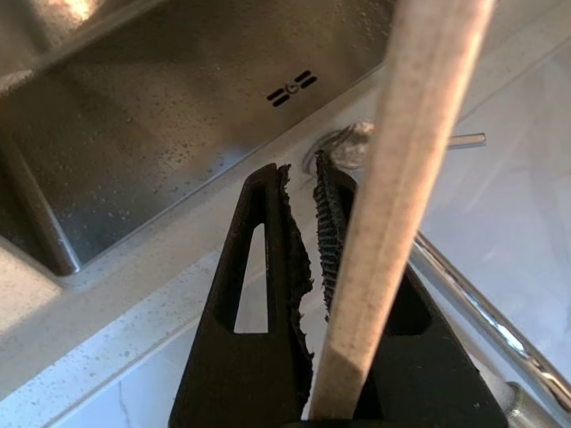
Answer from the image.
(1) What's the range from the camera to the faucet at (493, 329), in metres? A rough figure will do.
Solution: That's 0.41 m.
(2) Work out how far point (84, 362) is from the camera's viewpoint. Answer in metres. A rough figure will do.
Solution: Its depth is about 0.44 m.
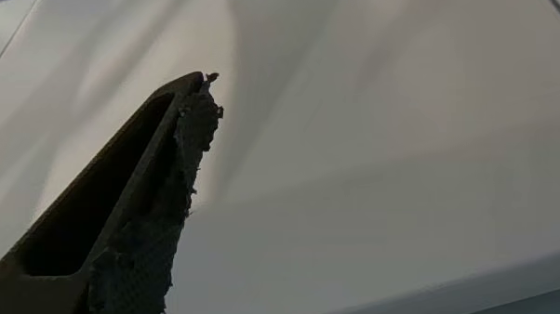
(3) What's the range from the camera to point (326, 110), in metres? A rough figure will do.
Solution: That's 0.28 m.
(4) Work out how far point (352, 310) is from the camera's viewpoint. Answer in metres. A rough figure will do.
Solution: Its depth is about 0.20 m.
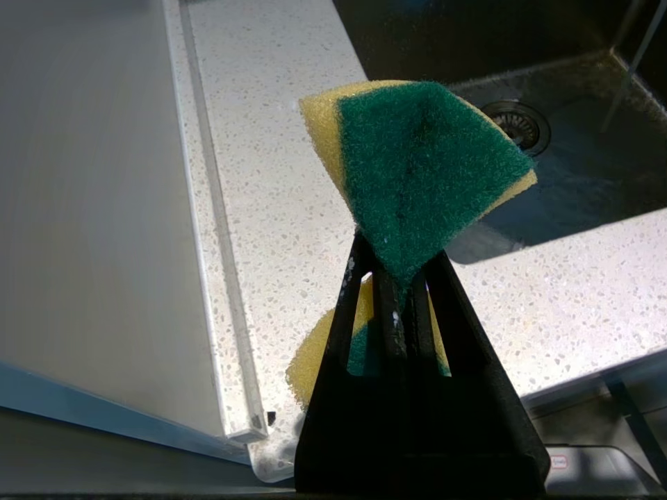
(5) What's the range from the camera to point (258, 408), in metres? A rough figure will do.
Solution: That's 0.29 m.
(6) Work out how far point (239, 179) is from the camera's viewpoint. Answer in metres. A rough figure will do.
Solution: Its depth is about 0.40 m.
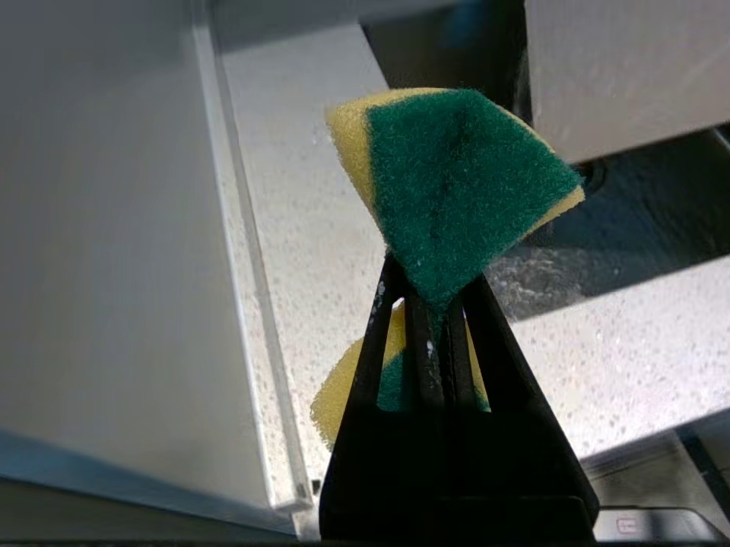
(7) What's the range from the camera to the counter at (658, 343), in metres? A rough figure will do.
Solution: That's 0.33 m.
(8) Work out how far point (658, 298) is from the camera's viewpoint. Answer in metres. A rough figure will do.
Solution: Its depth is about 0.34 m.
